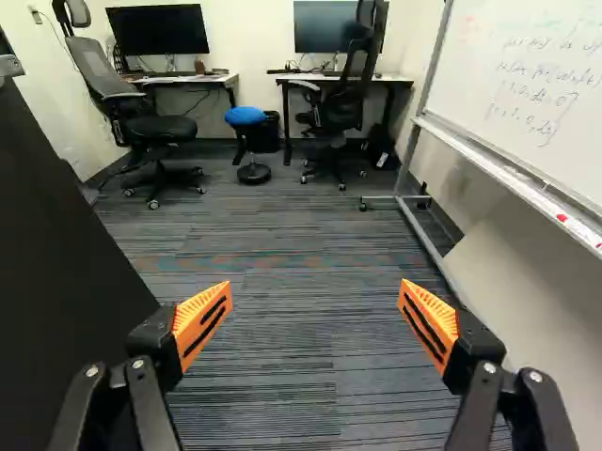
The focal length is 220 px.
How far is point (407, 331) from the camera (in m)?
1.037
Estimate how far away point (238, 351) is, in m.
0.961
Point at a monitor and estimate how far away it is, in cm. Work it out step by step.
Pixel: (166, 28)
Edges: (113, 31), (204, 28)
Size in the image = sqrt((204 - 113)^2 + (31 - 28)^2) = 91 px
Real size: about 82.5 cm
Distance from the camera = focal length * real size / size in the image = 220 * 82.5 / 91 = 199.5 cm
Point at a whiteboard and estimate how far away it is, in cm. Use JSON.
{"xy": [517, 82], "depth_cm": 73.7}
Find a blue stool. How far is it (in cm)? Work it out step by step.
Pixel: (247, 119)
Edges: (244, 106), (251, 183)
Size in the image = sqrt((251 - 244)^2 + (183 - 106)^2) = 77 px
Real size: about 62.7 cm
Distance from the camera = focal length * real size / size in the image = 220 * 62.7 / 77 = 179.1 cm
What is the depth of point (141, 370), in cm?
9.9
